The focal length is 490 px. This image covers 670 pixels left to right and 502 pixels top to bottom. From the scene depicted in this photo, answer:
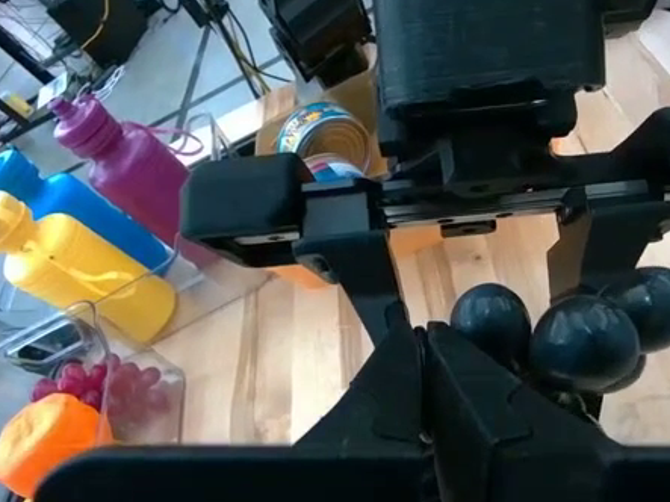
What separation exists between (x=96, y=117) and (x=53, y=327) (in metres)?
0.183

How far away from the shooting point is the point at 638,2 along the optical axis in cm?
9.8

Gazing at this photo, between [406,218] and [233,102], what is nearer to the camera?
[406,218]

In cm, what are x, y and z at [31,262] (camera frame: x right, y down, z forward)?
(-24.6, 0.9, 41.8)

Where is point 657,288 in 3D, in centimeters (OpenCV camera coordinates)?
(8.0, 0.9, 11.5)

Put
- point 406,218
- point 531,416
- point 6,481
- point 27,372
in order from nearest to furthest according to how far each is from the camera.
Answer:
1. point 531,416
2. point 406,218
3. point 6,481
4. point 27,372

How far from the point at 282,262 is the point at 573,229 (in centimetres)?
10.8

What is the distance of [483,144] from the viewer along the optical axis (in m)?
0.143

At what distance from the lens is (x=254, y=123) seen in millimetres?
658

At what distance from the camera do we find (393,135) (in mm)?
151

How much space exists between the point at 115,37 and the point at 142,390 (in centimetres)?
473.1

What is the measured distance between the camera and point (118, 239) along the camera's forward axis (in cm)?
51.9

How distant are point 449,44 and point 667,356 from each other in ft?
0.828

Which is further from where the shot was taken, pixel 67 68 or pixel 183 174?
pixel 67 68

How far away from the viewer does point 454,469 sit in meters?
0.078

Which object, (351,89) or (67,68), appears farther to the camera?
(67,68)

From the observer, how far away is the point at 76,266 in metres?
0.430

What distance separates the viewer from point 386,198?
162 millimetres

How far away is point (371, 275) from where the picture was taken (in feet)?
0.496

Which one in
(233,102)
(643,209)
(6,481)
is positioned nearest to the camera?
(643,209)

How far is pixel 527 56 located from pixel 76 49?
17.125ft

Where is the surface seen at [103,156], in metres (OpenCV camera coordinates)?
(-0.205, -0.084, 0.454)

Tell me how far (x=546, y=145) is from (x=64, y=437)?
376 mm
